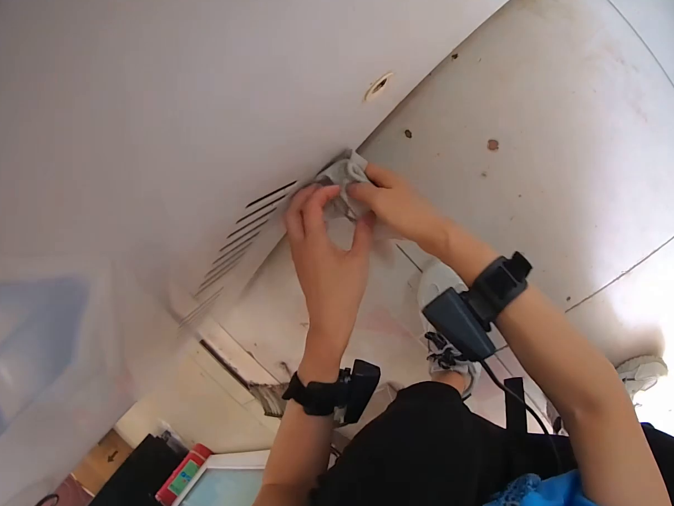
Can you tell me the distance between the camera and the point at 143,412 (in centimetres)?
140.1

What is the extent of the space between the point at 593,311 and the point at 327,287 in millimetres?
418

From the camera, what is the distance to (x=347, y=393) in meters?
0.349

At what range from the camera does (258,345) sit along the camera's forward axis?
786mm

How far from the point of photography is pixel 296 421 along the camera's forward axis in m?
0.314

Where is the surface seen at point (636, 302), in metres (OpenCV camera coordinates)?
(0.462, 0.059, 0.372)

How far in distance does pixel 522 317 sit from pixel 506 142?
0.257m

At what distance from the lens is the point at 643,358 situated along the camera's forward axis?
14.90 inches

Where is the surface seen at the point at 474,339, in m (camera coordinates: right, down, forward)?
(0.117, 0.072, 0.268)

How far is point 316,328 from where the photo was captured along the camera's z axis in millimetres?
334

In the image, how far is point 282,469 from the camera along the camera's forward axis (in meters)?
0.286

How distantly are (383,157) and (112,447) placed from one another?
3.219 metres

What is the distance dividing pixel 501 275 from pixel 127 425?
220.1cm

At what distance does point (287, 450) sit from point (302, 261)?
19.2cm

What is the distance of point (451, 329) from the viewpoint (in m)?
0.280

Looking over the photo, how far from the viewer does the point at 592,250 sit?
388 millimetres

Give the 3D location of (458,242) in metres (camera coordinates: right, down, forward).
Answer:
(0.105, -0.011, 0.284)
